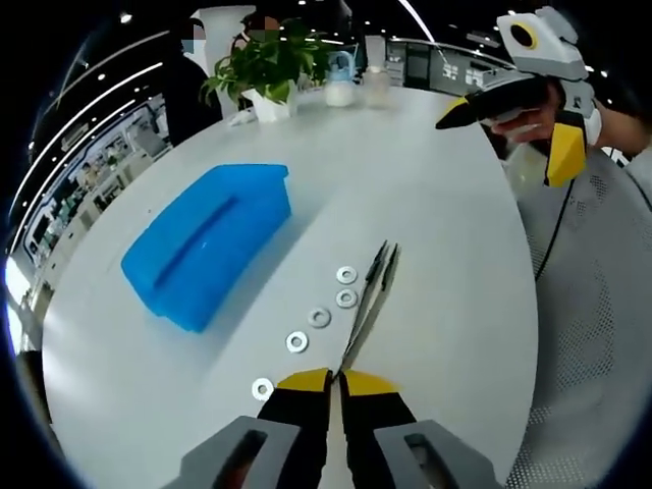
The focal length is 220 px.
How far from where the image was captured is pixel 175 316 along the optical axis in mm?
118

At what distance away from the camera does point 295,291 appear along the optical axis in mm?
165

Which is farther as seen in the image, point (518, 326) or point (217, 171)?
point (217, 171)

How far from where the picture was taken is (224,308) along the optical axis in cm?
15.9

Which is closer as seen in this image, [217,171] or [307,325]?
[307,325]

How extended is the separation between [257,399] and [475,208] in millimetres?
282

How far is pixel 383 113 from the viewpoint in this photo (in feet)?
1.575

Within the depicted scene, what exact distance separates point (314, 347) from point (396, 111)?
0.650 metres

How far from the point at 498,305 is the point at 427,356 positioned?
0.258 feet

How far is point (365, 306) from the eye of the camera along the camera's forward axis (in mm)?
153

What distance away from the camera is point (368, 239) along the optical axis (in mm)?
192

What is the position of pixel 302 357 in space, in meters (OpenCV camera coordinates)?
(-0.024, 0.062, 0.133)

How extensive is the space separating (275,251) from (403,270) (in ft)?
0.376

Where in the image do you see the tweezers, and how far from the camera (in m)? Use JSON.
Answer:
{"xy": [363, 306], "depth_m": 0.153}

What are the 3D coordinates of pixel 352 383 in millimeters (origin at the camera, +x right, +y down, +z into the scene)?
(7, 55, 89)

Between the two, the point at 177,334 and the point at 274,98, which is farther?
the point at 274,98

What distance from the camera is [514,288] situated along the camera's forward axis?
0.145 m

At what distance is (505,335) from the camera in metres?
0.123
